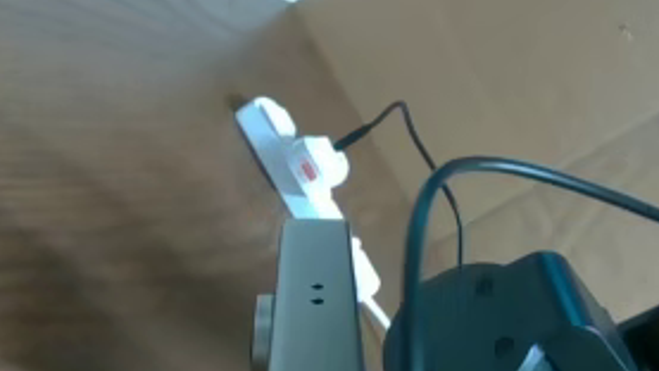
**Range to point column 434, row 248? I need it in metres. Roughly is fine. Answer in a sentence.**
That's 1.06 meters.

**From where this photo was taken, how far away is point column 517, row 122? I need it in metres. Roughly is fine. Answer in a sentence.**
The camera is 1.04 meters from point column 517, row 122.

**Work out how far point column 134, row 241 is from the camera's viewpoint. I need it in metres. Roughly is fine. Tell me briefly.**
Roughly 0.47 meters.

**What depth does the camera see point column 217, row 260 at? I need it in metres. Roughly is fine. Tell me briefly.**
Depth: 0.55 meters.

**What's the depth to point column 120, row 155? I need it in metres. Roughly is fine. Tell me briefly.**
Approximately 0.51 meters.

